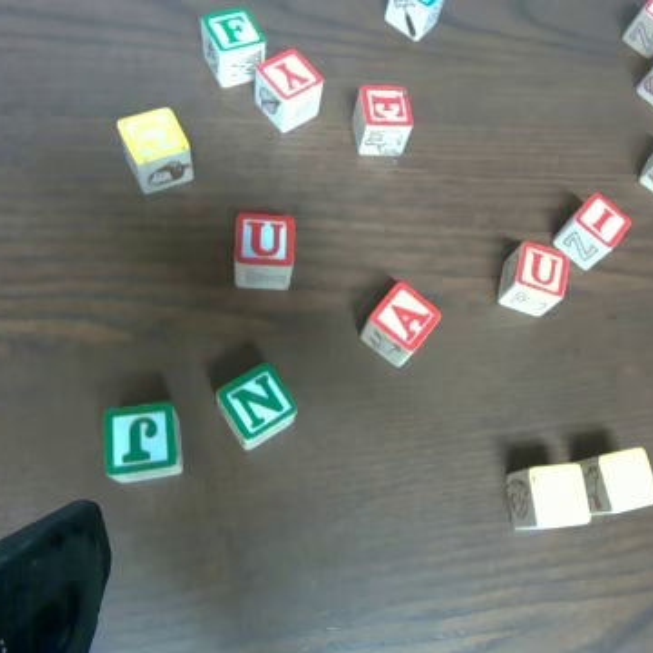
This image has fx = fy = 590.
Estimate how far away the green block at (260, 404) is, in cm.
26.9
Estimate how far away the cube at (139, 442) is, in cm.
25.0
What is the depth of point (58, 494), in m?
0.28
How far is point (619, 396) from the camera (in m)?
0.36
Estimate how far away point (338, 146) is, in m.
0.38
